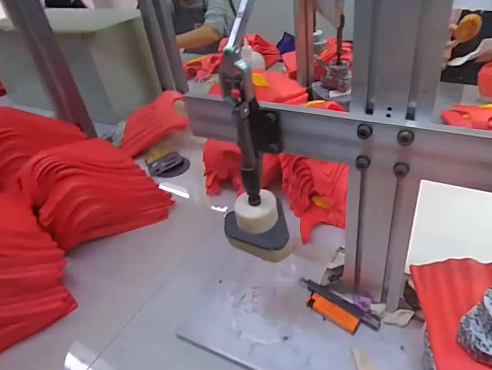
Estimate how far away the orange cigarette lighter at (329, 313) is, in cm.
51.6
